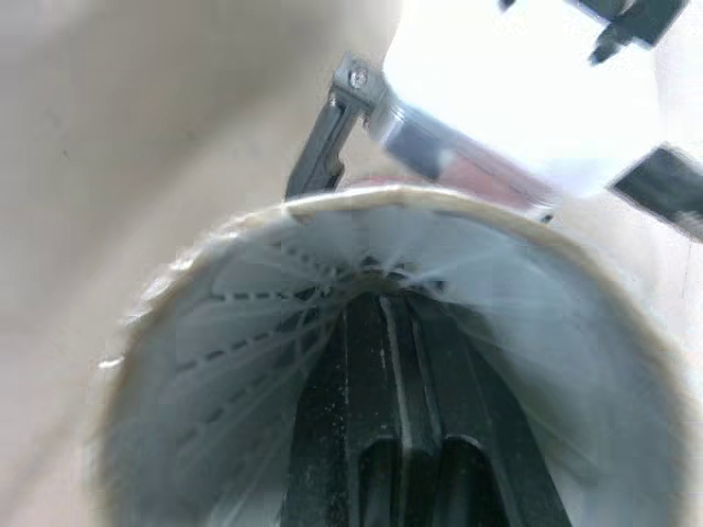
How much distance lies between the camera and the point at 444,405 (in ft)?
0.195

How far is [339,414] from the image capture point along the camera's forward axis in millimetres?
60

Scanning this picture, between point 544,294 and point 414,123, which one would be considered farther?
point 414,123

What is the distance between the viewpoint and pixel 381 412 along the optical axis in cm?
5.8

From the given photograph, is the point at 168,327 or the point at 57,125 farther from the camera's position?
the point at 57,125

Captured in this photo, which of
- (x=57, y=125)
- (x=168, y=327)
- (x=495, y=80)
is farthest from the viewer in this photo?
(x=57, y=125)

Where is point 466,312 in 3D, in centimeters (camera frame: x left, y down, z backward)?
(-2.2, 0.9, -8.3)

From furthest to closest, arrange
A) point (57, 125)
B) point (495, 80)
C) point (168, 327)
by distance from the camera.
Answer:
point (57, 125) > point (495, 80) > point (168, 327)

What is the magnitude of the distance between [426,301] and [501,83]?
0.042 metres

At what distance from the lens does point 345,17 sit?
0.221m

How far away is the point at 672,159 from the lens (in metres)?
0.090

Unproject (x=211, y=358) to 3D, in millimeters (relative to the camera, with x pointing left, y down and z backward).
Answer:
(22, 15, -67)

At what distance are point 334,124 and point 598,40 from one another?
68 millimetres

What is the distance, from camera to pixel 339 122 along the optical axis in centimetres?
12.3

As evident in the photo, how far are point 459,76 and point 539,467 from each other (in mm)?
66

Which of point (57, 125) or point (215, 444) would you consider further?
point (57, 125)

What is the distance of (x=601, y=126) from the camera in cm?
7.4

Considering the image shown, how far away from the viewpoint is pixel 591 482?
69 millimetres

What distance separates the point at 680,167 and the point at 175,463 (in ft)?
0.371

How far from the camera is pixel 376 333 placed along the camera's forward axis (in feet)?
0.238

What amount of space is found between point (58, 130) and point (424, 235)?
0.575 feet

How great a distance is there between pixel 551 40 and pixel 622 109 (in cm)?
1.7

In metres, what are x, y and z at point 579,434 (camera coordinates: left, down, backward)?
(-0.038, 0.029, -0.071)
